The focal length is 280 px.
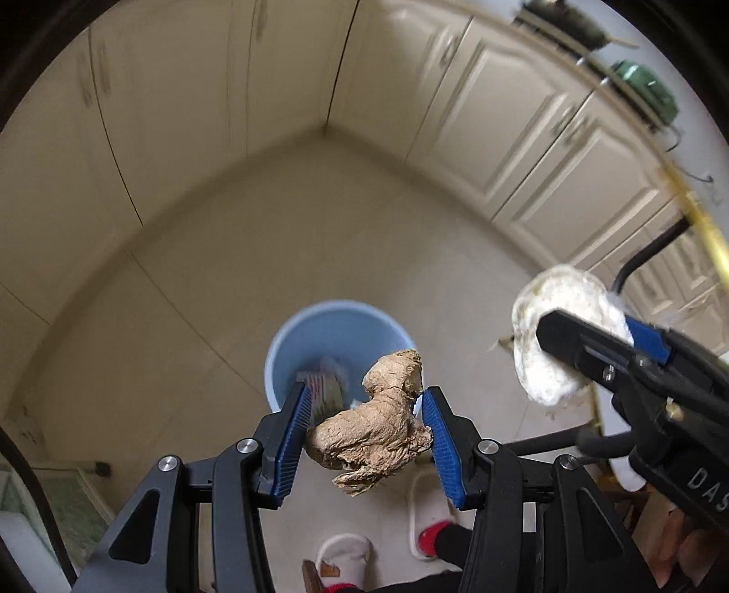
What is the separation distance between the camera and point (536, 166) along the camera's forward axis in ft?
2.499

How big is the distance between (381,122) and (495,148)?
1.523ft

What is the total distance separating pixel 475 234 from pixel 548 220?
0.304m

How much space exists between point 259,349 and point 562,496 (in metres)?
0.641

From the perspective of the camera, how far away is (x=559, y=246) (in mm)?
918

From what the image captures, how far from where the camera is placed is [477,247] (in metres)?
0.961

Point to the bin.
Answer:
(337,337)

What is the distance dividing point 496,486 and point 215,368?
24.85 inches

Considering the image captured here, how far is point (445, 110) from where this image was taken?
2.610 feet

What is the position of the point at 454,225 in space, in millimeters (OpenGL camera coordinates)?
(318, 329, -975)

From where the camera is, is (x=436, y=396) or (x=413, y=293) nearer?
(x=436, y=396)

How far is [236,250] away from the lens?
70.5 centimetres

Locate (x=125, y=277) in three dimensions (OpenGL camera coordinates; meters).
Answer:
(-0.658, 0.108, -0.576)

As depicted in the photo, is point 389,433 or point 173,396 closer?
point 389,433

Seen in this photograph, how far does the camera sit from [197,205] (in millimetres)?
720

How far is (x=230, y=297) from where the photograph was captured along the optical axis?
651 mm

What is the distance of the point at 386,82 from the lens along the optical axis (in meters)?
0.810

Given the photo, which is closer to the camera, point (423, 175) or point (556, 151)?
point (556, 151)
